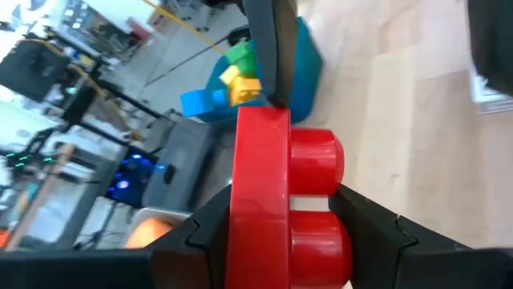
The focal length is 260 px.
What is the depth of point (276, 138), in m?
0.09
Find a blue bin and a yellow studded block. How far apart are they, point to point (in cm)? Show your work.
Blue bin: at (309, 60), depth ≈ 32.7 cm
Yellow studded block: at (230, 75), depth ≈ 38.4 cm
Gap across the image ≈ 10.5 cm
Depth gap = 38.4 − 32.7 = 5.7 cm
Distance = √(gap across the image² + depth gap²) = √(10.5² + 5.7²) = 11.9 cm
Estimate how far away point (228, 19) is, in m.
3.49
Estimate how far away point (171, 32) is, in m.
5.00
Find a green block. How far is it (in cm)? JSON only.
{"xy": [239, 51], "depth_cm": 37.2}
